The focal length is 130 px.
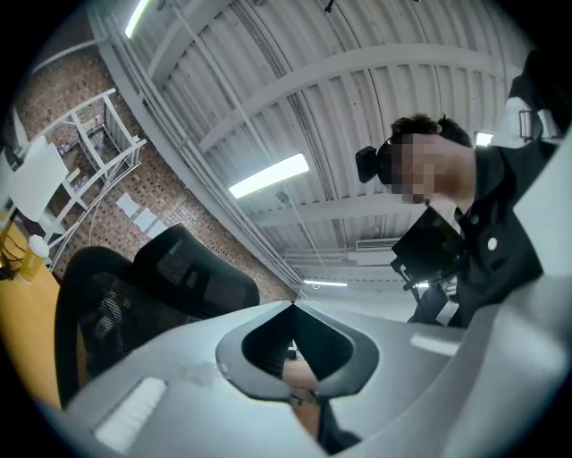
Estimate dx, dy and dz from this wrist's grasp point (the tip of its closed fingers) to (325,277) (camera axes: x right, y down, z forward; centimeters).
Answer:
(113.8, 142.9, 396.4)

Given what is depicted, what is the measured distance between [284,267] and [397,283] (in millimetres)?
3221

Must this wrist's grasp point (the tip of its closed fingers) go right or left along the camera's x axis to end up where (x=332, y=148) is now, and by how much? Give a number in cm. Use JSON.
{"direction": "right", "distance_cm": 52.7}

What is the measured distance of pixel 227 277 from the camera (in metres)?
0.356

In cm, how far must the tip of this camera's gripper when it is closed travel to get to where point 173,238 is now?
26.0

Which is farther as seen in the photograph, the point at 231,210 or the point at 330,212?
the point at 231,210

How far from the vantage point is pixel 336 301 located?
3.633 meters

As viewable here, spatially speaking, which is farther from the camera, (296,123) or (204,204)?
(204,204)

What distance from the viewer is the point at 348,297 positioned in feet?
11.676

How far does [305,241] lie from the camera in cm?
298.8

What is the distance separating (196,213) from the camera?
2.020 m

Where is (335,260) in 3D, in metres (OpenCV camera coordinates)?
(0.994, 0.644, 2.798)

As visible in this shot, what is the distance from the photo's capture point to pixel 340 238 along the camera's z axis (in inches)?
103.33

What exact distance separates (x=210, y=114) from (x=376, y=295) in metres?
5.322

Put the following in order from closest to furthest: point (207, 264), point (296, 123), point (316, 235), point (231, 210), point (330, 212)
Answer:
point (207, 264) → point (296, 123) → point (330, 212) → point (231, 210) → point (316, 235)

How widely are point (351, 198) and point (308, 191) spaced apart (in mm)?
666

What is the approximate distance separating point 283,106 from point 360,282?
440.7 cm

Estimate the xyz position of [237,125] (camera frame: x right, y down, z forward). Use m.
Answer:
(-0.666, -1.346, 1.407)

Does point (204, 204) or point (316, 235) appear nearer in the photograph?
point (204, 204)

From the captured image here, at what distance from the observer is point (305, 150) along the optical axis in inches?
63.16

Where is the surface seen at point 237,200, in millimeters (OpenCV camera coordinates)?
(-1038, -600, 2555)

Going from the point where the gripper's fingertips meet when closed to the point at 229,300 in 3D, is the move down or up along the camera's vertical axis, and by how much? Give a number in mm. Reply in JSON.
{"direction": "down", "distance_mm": 140}

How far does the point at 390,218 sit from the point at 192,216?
3.268 m

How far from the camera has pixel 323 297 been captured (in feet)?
12.837

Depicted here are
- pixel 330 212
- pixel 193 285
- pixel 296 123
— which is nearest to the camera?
pixel 193 285

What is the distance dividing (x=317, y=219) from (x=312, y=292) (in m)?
3.025

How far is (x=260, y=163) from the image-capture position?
74.88 inches
